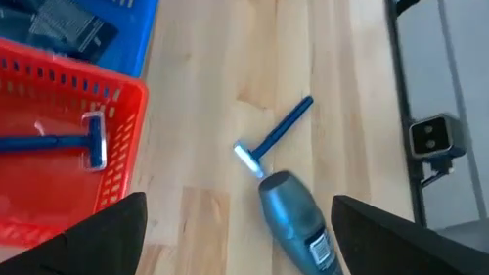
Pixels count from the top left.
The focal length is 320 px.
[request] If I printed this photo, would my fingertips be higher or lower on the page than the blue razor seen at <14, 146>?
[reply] Lower.
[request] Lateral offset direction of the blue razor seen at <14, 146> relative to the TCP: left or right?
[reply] Left.
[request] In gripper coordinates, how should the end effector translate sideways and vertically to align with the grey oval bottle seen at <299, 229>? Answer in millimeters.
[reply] Right: 60 millimeters, down: 91 millimeters.
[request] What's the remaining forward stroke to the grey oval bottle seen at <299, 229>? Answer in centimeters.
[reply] 12.3 centimeters.
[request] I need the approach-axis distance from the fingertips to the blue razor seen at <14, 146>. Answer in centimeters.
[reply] 10.3 centimeters.
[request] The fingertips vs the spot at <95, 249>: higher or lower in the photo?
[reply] Higher.
